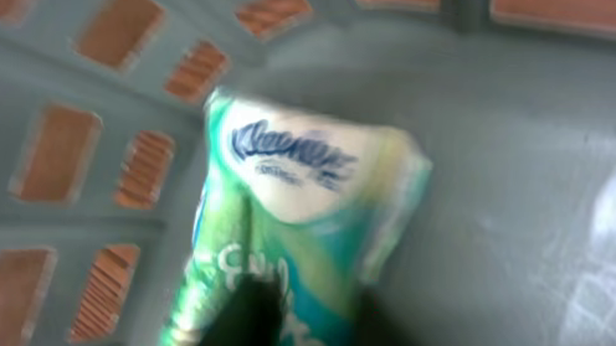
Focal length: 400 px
Q1. Depth reading at the spot at (195, 179)? A rough figure will do.
A1. 12 cm.

Q2. Depth reading at the spot at (194, 205)? A rough figure will do.
A2. 12 cm.

Q3. Depth reading at the spot at (219, 189)? A rough figure will do.
A3. 9 cm.

Q4. Depth reading at the spot at (590, 26)? A rough figure will do.
A4. 7 cm.

Q5. Depth reading at the spot at (313, 328)? A rough figure will do.
A5. 8 cm.

Q6. Depth reading at the spot at (349, 177)? A rough figure will do.
A6. 8 cm.

Q7. Estimate the distance from the camera to the spot at (99, 168). A rough figure will do.
A7. 9 cm.

